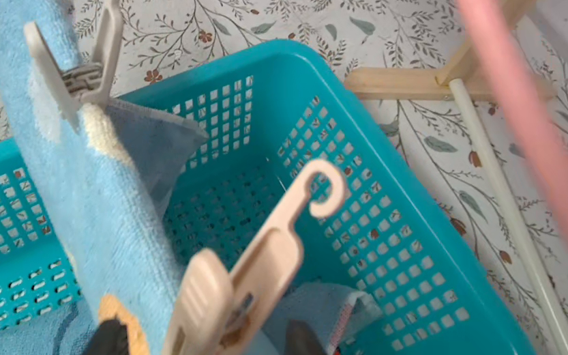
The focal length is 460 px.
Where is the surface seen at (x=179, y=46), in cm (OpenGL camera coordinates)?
(-11.2, 13.1, -46.6)

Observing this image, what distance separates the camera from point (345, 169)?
1.190 feet

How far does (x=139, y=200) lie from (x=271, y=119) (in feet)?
0.869

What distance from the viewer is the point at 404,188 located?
32.7 centimetres

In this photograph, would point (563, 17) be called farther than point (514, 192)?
Yes

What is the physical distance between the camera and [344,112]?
13.56 inches

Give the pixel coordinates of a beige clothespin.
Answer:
(227, 295)

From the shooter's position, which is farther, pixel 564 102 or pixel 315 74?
pixel 564 102

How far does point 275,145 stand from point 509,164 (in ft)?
0.775

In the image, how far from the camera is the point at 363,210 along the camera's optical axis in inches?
14.16

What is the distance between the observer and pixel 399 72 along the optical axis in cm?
49.9

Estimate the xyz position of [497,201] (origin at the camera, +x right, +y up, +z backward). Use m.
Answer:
(0.186, -0.015, -0.463)

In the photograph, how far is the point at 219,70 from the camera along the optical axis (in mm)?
333

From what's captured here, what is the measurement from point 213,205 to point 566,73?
1.400 feet

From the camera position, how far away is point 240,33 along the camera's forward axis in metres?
0.490

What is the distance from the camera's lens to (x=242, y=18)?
49.8 centimetres

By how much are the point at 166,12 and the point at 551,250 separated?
0.423 meters

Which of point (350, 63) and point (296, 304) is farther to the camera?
point (350, 63)
